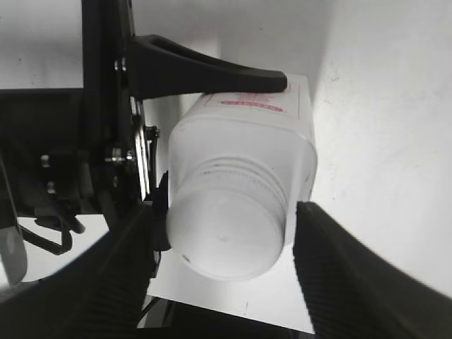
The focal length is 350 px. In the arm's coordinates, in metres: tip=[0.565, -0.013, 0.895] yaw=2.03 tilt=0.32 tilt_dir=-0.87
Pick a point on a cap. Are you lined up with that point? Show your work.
Cap: at (229, 236)
Spot straight below the gripper: (224, 229)
Error right in the picture ~ 0.004 m
Error up in the picture ~ 0.001 m
Picture right, in the arm's axes = (cos(yaw), sin(yaw)) = (cos(2.03), sin(2.03)) = (-0.443, 0.896)
Picture up, in the arm's axes = (-sin(yaw), cos(yaw)) = (-0.896, -0.443)
Move = error right * picture right + error up * picture up = 0.004 * (-0.443, 0.896) + 0.001 * (-0.896, -0.443) = (-0.003, 0.003) m
Goal = tip + move = (0.565, -0.013) + (-0.003, 0.003) = (0.562, -0.010) m
Length of the move = sqrt((-0.003)**2 + 0.003**2) = 0.004 m
Lined up (within 0.02 m)? 0.004 < 0.02, so yes
